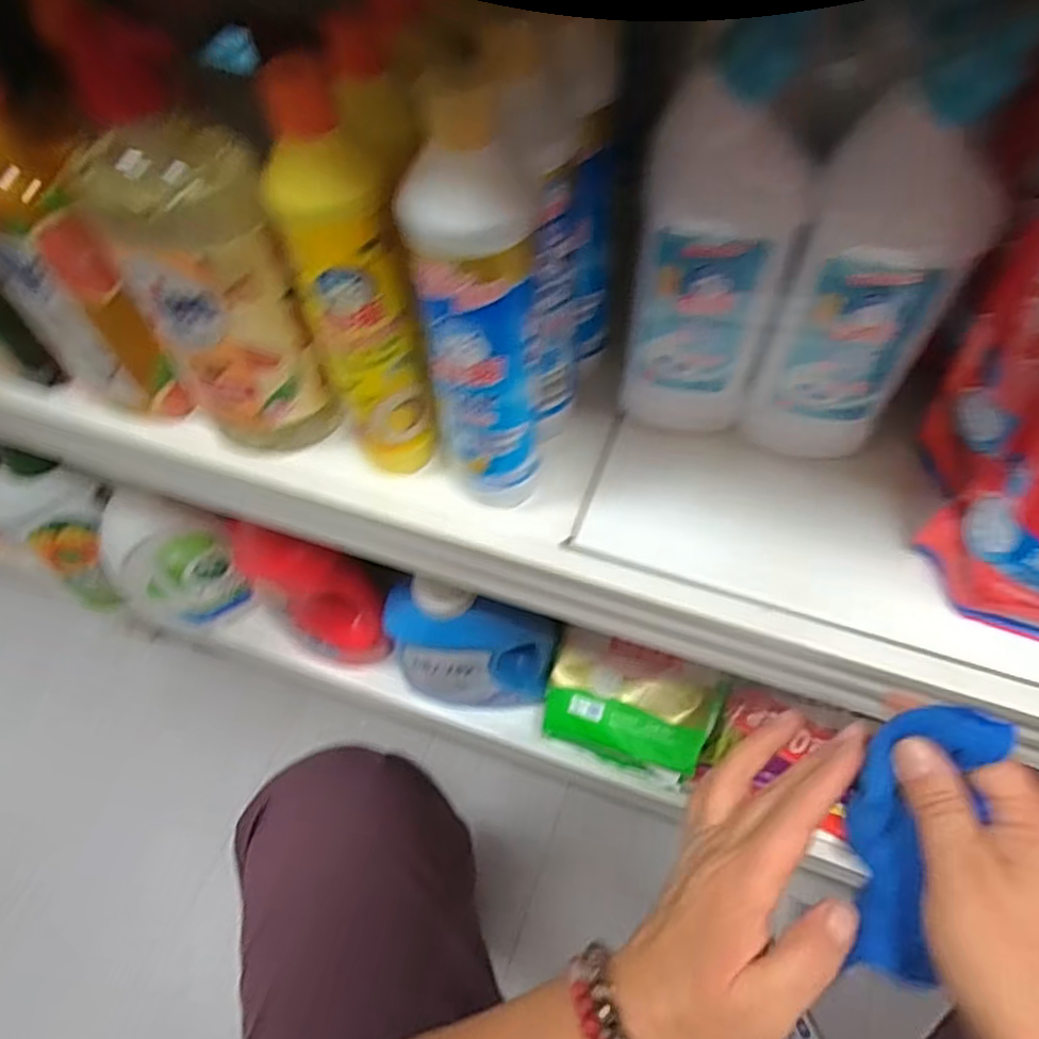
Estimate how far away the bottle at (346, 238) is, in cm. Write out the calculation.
Opposite edges: (269, 61), (426, 466)
Real size ≈ 23.1 cm
Apparent size = √((426 - 269)² + (466 - 61)²) = 434 px
Focal length ≈ 700 px
Distance = focal length · real size / apparent size = 700 · 23.1 / 434 = 37.3 cm
